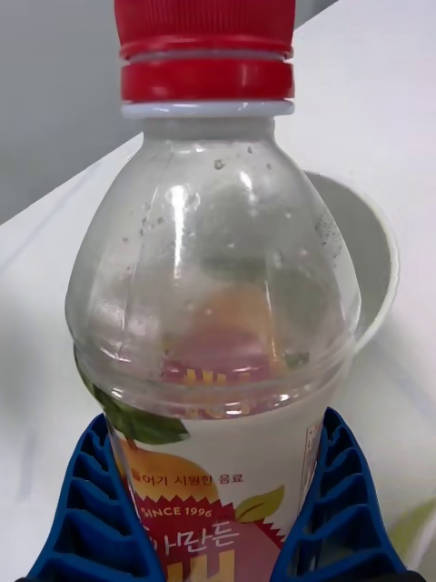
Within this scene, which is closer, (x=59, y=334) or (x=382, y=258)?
(x=382, y=258)

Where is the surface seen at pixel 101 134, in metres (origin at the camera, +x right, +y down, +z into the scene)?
(-0.392, -0.553, 1.230)

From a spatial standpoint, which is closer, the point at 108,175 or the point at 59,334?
the point at 59,334

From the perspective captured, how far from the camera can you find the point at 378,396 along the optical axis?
0.426m

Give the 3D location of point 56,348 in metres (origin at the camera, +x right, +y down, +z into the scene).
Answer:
(-0.255, 0.089, 0.575)

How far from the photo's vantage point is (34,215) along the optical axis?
762 millimetres

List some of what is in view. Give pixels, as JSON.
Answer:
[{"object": "plastic bottle", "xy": [214, 309]}]

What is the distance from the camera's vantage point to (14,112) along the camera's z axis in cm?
109.0

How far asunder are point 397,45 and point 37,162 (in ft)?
3.600

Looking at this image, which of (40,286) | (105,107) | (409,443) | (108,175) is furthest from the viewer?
(105,107)

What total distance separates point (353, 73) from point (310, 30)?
20.7cm

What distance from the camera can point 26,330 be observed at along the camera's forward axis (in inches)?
23.93

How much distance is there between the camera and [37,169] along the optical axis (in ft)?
4.026

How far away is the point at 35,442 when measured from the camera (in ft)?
1.647

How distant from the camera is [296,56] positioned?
2.534 ft

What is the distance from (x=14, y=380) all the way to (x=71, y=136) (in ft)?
3.074

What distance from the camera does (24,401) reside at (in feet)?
1.769

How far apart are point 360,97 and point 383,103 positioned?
0.045 metres
